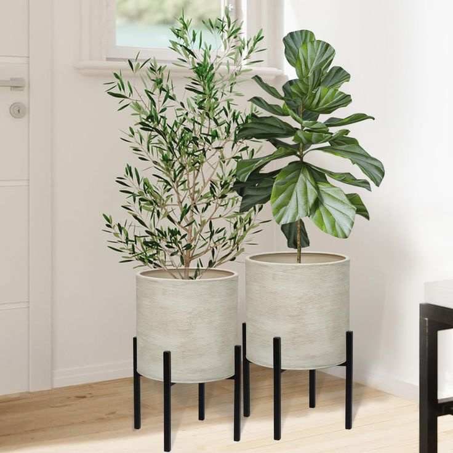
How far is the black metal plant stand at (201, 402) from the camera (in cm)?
204.7
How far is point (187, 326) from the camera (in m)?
1.991
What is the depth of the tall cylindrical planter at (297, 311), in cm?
207.0
